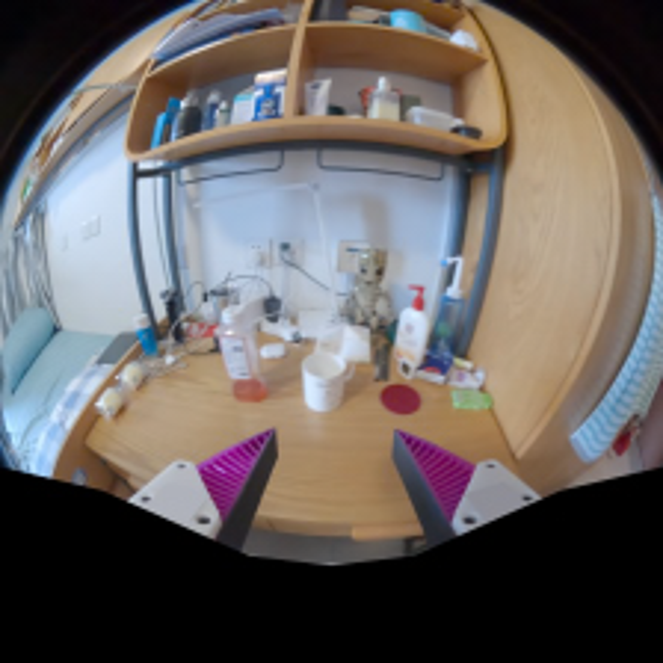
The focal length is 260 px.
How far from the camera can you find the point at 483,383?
514 millimetres

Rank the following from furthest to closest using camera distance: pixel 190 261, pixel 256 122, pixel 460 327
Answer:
pixel 190 261, pixel 460 327, pixel 256 122

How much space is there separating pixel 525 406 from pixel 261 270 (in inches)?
29.22

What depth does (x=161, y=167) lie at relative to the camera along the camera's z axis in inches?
17.92

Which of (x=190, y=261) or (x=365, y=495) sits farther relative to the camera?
(x=190, y=261)

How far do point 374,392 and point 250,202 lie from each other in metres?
0.590

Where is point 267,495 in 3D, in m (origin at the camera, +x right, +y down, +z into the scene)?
(-0.097, 0.250, 0.325)

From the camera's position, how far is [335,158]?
0.571 metres

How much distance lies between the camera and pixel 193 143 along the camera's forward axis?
13.44 inches

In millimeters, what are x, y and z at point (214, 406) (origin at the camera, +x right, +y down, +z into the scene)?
(-237, 154, 469)

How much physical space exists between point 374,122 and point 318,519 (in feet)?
2.046

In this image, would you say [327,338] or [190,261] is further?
[190,261]

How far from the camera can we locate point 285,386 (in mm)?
535

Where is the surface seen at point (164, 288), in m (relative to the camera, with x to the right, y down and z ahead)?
(-0.586, -0.146, 0.757)

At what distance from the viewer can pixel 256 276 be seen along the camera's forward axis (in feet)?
2.427

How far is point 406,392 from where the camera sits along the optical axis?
1.724ft

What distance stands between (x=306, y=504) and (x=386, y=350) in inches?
16.93

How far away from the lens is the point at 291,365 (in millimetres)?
590

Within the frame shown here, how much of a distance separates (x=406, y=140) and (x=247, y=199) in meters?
0.452

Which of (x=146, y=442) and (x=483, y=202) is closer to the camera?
(x=146, y=442)

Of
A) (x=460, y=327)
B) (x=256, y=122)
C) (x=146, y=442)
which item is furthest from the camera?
(x=460, y=327)

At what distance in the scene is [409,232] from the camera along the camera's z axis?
66.5 cm

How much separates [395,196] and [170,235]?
0.669m
